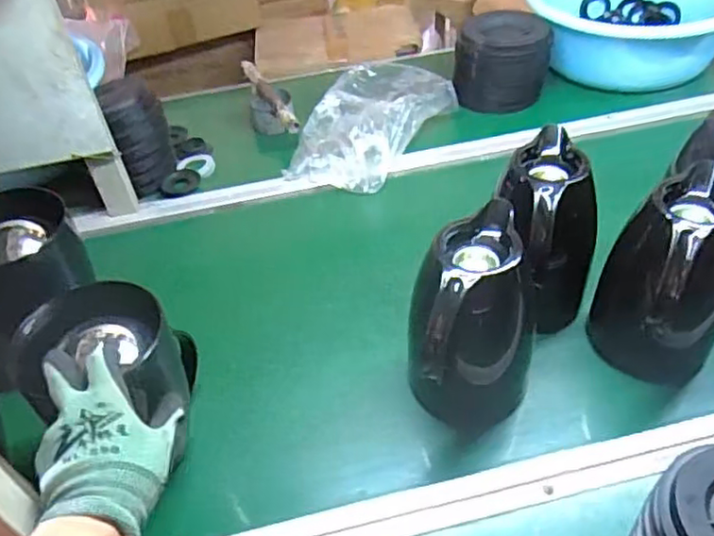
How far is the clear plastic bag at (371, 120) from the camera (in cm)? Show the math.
Edges: (420, 67), (313, 181)
Actual size ≈ 25.4 cm
Size in pixels = √((420 − 313)² + (181 − 67)²) = 156 px
Focal length ≈ 620 px
Distance from the camera = focal length × actual size / size in pixels = 620 × 25.4 / 156 = 100.9 cm
